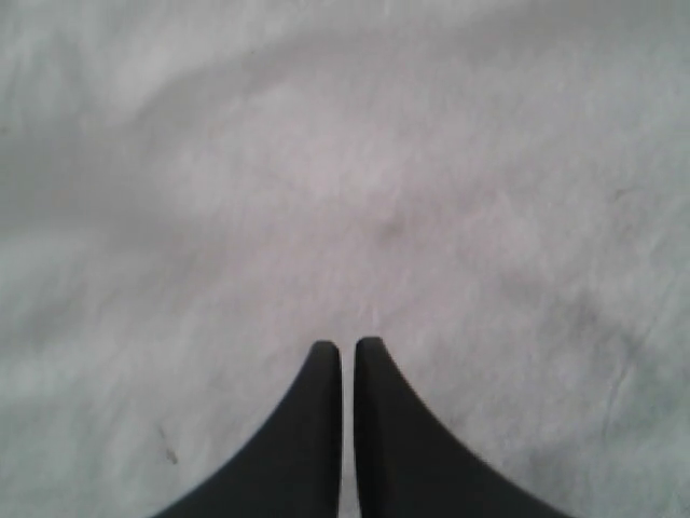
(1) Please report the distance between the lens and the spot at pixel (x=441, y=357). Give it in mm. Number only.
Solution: 140
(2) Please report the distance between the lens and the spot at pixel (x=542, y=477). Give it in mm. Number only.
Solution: 132
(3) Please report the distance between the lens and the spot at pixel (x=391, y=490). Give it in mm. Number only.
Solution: 64
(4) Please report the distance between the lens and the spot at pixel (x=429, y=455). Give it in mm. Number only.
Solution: 73
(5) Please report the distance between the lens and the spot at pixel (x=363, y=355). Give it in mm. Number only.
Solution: 107
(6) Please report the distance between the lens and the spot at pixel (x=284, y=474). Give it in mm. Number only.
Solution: 69
